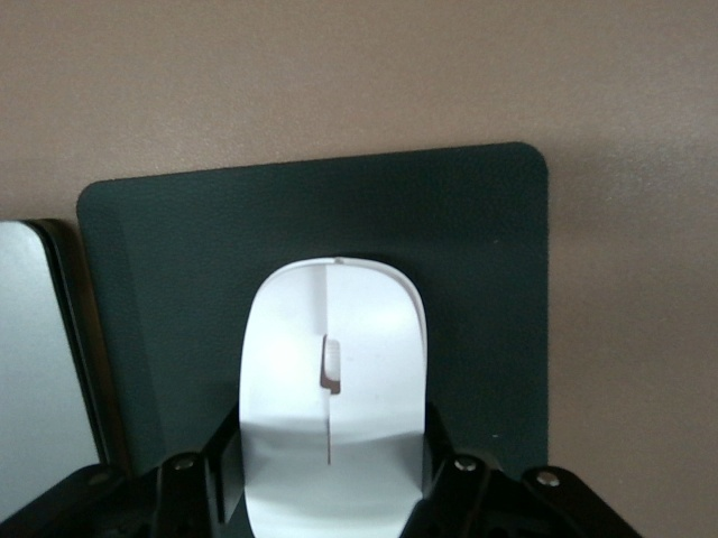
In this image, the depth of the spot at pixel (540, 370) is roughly 6 inches.
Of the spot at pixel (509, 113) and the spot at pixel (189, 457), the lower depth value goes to the spot at pixel (189, 457).
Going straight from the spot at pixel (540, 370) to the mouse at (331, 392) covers 3 inches.
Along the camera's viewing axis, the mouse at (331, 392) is 5 inches out.
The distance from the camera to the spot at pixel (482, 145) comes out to 6 inches.
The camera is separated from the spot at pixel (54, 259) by 6 inches.
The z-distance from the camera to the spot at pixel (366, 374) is 5 inches.
